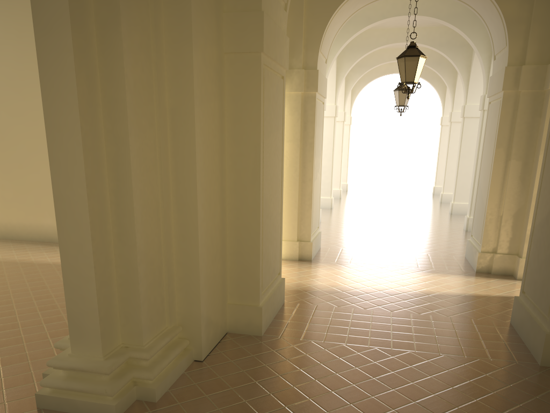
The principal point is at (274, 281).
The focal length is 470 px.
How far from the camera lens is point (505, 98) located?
29.5ft

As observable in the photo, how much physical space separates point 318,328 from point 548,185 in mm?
3558

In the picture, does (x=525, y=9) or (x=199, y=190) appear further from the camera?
(x=525, y=9)

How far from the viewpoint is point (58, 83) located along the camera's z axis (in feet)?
13.0

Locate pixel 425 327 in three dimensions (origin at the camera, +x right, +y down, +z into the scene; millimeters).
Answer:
(2208, 667, 6894)

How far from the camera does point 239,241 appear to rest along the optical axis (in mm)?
6230

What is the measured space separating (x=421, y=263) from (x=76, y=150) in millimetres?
8282

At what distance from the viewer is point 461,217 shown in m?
17.5

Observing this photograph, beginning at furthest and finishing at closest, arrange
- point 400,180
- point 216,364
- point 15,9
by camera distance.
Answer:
point 400,180
point 15,9
point 216,364

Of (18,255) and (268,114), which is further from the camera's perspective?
(18,255)

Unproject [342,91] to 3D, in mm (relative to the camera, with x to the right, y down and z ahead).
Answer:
(3072, -8671, 21438)

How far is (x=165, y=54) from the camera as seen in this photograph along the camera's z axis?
4801 millimetres

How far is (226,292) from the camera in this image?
21.1ft

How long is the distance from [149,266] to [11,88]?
30.3ft

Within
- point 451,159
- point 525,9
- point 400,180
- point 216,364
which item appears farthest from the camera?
point 400,180

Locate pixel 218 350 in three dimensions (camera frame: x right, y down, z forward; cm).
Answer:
(-72, 88, 600)

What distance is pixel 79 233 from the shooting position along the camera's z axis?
4321mm

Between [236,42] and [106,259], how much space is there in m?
3.00

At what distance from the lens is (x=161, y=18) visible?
15.3 feet

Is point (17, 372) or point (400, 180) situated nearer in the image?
point (17, 372)

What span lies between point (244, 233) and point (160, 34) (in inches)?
97.4

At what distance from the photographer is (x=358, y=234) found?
13.8m

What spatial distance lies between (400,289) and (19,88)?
393 inches
